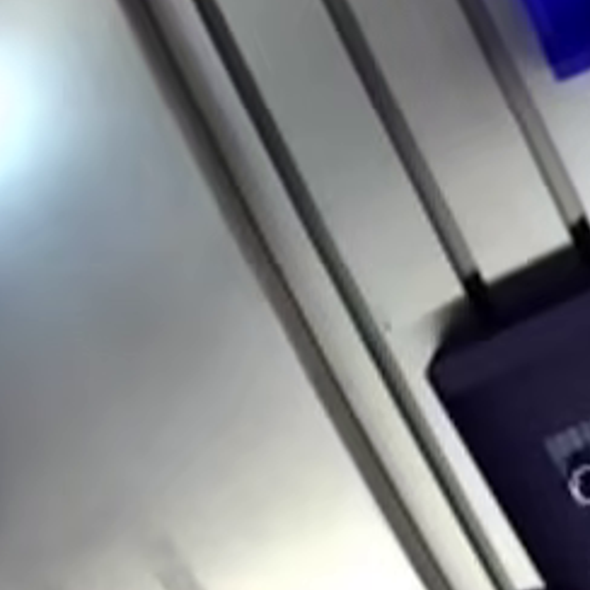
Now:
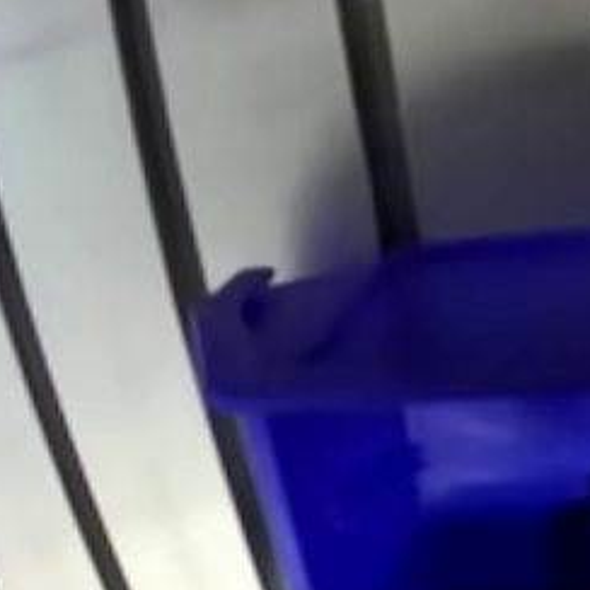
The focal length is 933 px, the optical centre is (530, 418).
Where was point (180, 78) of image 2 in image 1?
out of view
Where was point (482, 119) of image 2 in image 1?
out of view
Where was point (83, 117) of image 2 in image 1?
out of view
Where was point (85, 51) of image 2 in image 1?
out of view
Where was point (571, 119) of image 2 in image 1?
out of view
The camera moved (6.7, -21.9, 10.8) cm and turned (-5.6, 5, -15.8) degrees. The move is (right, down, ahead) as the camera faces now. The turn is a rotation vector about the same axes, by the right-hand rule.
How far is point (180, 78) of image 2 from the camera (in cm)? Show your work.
Match in image 1: out of view, so can't triangulate
Depth by eye ≈ 17.3 cm
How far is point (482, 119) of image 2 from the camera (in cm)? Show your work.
Match in image 1: out of view, so can't triangulate
Depth by eye ≈ 17.4 cm
